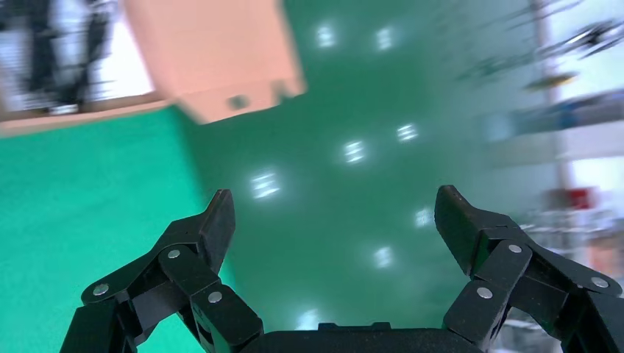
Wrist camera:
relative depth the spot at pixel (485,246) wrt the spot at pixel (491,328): 0.04 m.
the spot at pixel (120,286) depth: 0.09 m.
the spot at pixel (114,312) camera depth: 0.08 m.
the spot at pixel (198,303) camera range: 0.08 m.
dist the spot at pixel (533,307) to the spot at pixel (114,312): 0.12 m.
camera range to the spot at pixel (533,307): 0.10 m.
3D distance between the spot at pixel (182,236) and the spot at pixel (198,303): 0.04 m.
